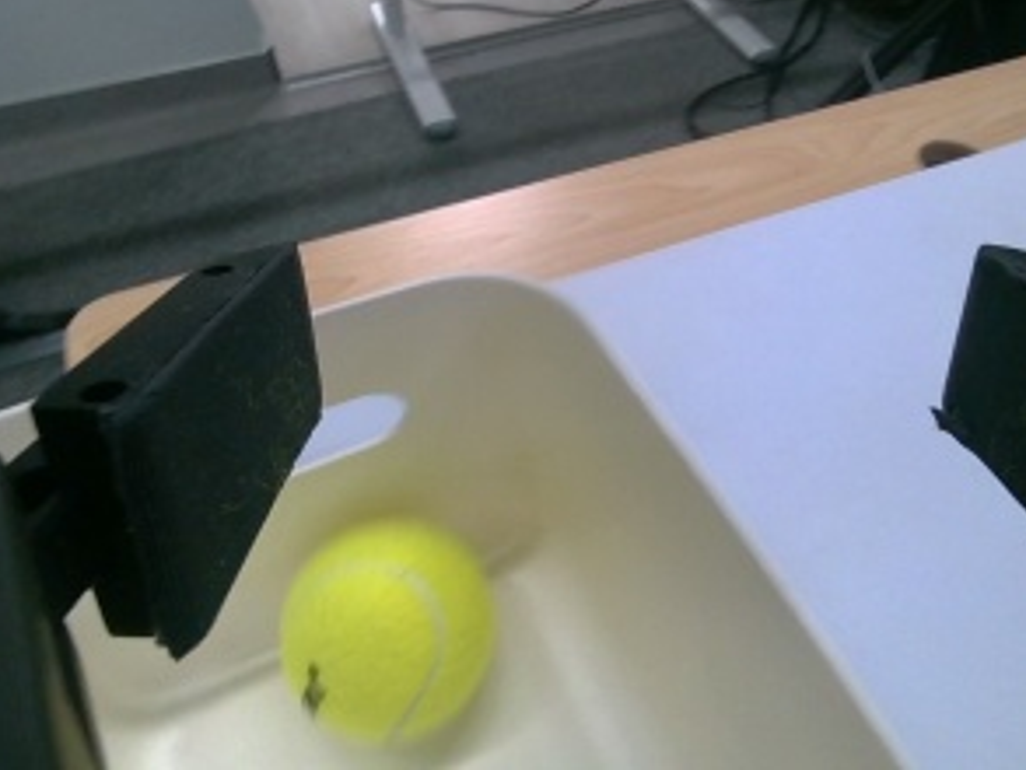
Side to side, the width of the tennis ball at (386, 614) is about 6.5 centimeters.
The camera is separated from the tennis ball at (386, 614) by 22.9 centimeters.
